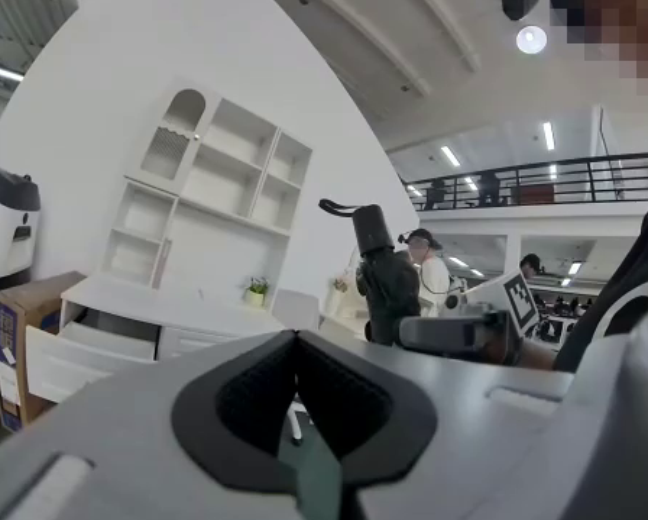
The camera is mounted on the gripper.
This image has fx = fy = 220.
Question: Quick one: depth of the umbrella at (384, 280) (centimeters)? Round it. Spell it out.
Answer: Twenty centimetres

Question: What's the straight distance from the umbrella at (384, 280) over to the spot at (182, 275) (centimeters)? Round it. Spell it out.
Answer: One hundred forty centimetres

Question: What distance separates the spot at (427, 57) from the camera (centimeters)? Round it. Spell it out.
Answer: Three hundred seventy-five centimetres

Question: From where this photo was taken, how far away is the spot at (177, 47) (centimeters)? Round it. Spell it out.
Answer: Ninety-one centimetres

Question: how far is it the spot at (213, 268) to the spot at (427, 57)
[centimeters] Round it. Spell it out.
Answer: Six hundred thirty-nine centimetres

